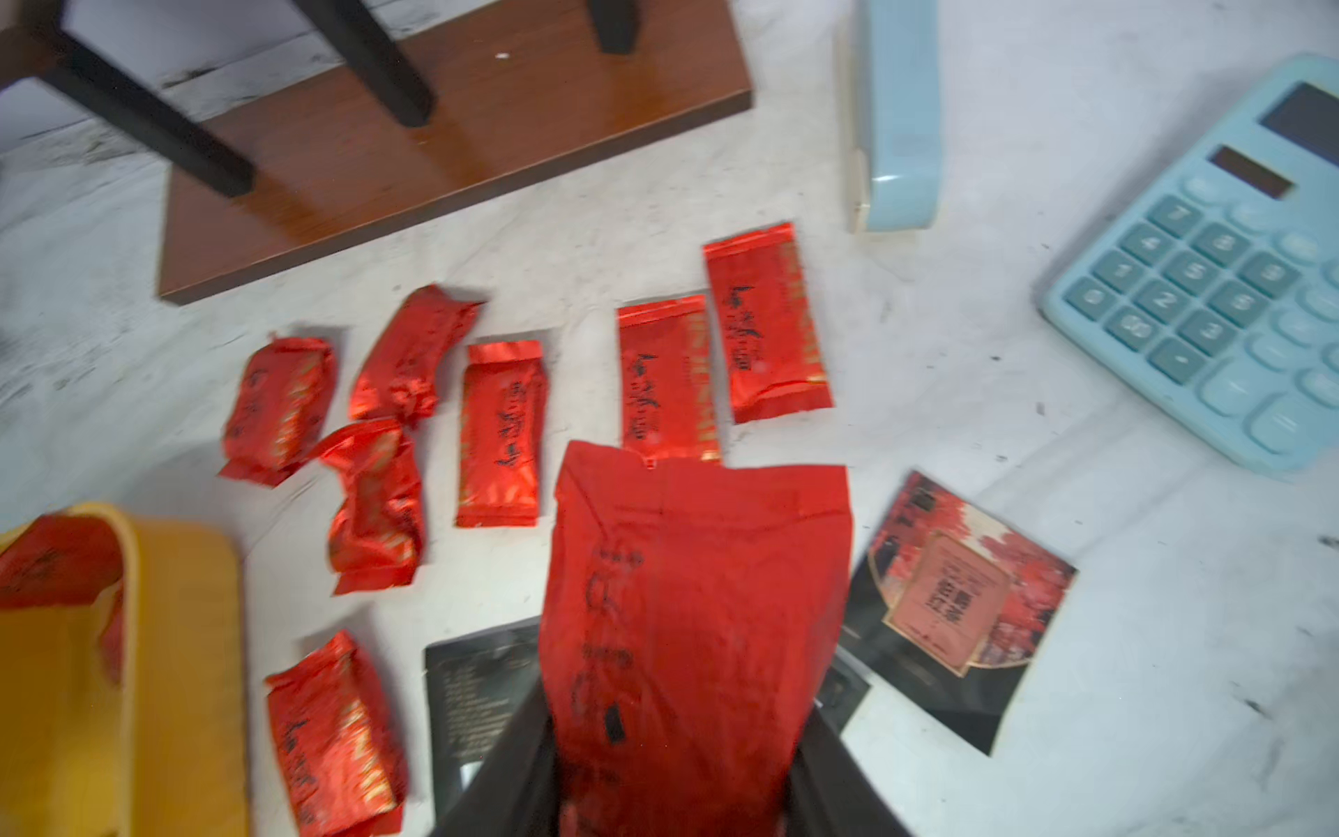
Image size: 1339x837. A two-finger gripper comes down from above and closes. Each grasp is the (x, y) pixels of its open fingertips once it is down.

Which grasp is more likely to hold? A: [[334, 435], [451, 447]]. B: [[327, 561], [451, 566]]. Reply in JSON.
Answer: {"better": "A", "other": "off_balance"}

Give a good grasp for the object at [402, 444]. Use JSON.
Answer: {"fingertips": [[345, 406], [442, 455]]}

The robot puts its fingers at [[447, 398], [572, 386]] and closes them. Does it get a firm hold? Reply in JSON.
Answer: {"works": false, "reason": "blocked"}

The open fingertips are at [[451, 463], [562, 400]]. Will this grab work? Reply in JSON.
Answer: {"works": true}

